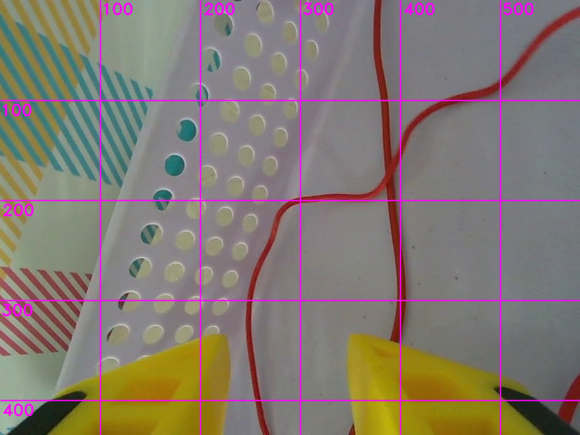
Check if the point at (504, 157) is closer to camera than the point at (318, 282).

yes

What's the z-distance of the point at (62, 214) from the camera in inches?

The camera is 11.3 inches from the point at (62, 214).

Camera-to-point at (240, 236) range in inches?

Its depth is about 6.8 inches.

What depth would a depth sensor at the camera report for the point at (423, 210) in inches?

Estimated at 5.4 inches.

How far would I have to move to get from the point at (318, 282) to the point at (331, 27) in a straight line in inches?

Around 4.8 inches.

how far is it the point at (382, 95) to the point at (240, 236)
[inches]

My estimate is 3.6 inches.

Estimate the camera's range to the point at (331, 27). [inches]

Its depth is about 6.7 inches.

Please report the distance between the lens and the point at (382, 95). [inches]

Maybe 6.3 inches.

